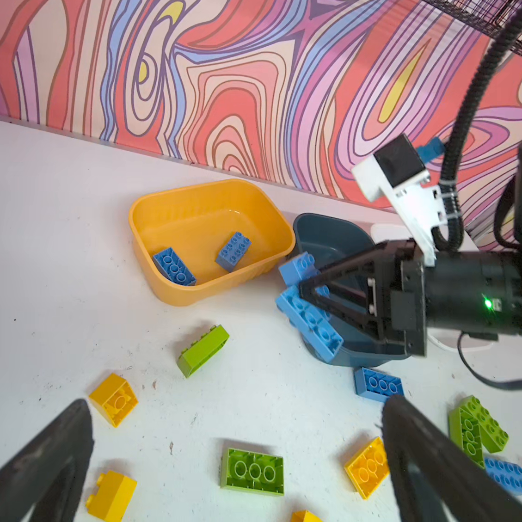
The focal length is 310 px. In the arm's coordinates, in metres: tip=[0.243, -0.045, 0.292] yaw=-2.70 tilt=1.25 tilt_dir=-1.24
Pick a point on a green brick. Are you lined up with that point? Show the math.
Green brick: pixel (250, 470)
Where the gripper would land if it went straight down: (131, 517)
Gap right in the picture ≈ 0.115 m
Gap up in the picture ≈ 0.037 m
Picture right, in the arm's axes = (cos(yaw), sin(yaw)) = (cos(-2.70), sin(-2.70)) = (-0.904, -0.427)
Picture up, in the arm's axes = (-sin(yaw), cos(yaw)) = (0.427, -0.904)
Move = gap right × picture right + gap up × picture up = 0.115 × (-0.904, -0.427) + 0.037 × (0.427, -0.904) = (-0.088, -0.083) m
Target = tip + move = (0.243, -0.045) + (-0.088, -0.083) = (0.155, -0.128) m
Distance to move = √((-0.088)² + (-0.083)²) = 0.121 m
Lined up (within 0.02 m)? 0.121 ≥ 0.02, so no
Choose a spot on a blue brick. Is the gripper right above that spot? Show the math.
Blue brick: pixel (235, 249)
Where the gripper would land if it went straight down: (131, 517)
Gap right in the picture ≈ 0.096 m
Gap up in the picture ≈ 0.312 m
Picture right, in the arm's axes = (cos(yaw), sin(yaw)) = (cos(-2.70), sin(-2.70)) = (-0.904, -0.427)
Picture up, in the arm's axes = (-sin(yaw), cos(yaw)) = (0.427, -0.904)
Move = gap right × picture right + gap up × picture up = 0.096 × (-0.904, -0.427) + 0.312 × (0.427, -0.904) = (0.046, -0.323) m
Target = tip + move = (0.243, -0.045) + (0.046, -0.323) = (0.289, -0.368) m
Distance to move = √(0.046² + (-0.323)²) = 0.326 m
Lined up (within 0.02 m)? 0.326 ≥ 0.02, so no
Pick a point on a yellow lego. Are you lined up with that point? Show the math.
Yellow lego: pixel (115, 399)
Where the gripper would land if it went straight down: (131, 517)
Gap right in the picture ≈ -0.037 m
Gap up in the picture ≈ 0.086 m
Picture right, in the arm's axes = (cos(yaw), sin(yaw)) = (cos(-2.70), sin(-2.70)) = (-0.904, -0.427)
Picture up, in the arm's axes = (-sin(yaw), cos(yaw)) = (0.427, -0.904)
Move = gap right × picture right + gap up × picture up = -0.037 × (-0.904, -0.427) + 0.086 × (0.427, -0.904) = (0.070, -0.062) m
Target = tip + move = (0.243, -0.045) + (0.070, -0.062) = (0.313, -0.107) m
Distance to move = √(0.070² + (-0.062)²) = 0.094 m
Lined up (within 0.02 m)? 0.094 ≥ 0.02, so no
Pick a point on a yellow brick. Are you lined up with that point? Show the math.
Yellow brick: pixel (106, 505)
Where the gripper would land if it went straight down: (131, 517)
Gap right in the picture ≈ -0.025 m
Gap up in the picture ≈ 0.005 m
Picture right, in the arm's axes = (cos(yaw), sin(yaw)) = (cos(-2.70), sin(-2.70)) = (-0.904, -0.427)
Picture up, in the arm's axes = (-sin(yaw), cos(yaw)) = (0.427, -0.904)
Move = gap right × picture right + gap up × picture up = -0.025 × (-0.904, -0.427) + 0.005 × (0.427, -0.904) = (0.025, 0.006) m
Target = tip + move = (0.243, -0.045) + (0.025, 0.006) = (0.268, -0.039) m
Distance to move = √(0.025² + 0.006²) = 0.026 m
Lined up (within 0.02 m)? 0.026 ≥ 0.02, so no
